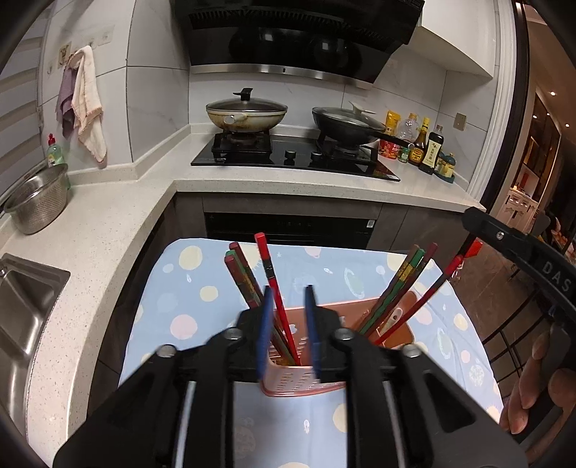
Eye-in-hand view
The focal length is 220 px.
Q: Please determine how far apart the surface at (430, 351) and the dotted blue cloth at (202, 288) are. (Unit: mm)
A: roughly 435 millimeters
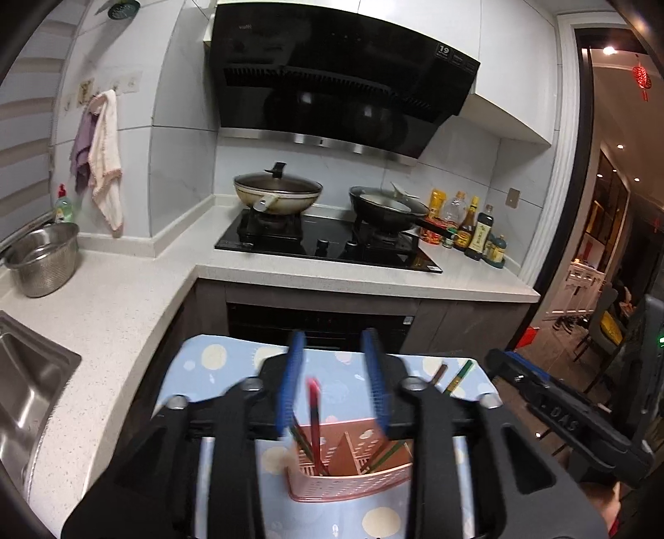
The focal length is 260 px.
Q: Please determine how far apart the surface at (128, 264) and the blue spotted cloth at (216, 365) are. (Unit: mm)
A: roughly 397 millimeters
